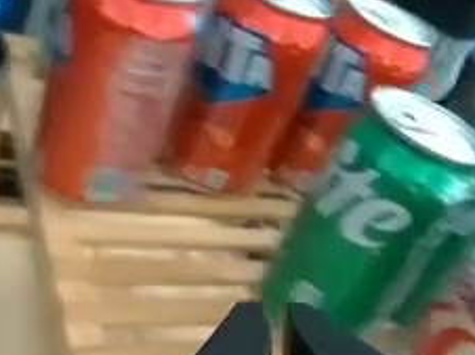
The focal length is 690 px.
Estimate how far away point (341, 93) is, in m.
0.395
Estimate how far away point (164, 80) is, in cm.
33.0
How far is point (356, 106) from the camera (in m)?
0.396
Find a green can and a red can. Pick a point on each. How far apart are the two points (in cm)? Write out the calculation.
Green can: pixel (408, 160), depth ≈ 27.4 cm
Red can: pixel (129, 30), depth ≈ 30.8 cm
Offset across the image ≈ 13.2 cm
Depth offset = 30.8 - 27.4 = 3.4 cm
Total distance = √(offset across the image² + depth offset²) = √(13.2² + 3.4²) = 13.6 cm
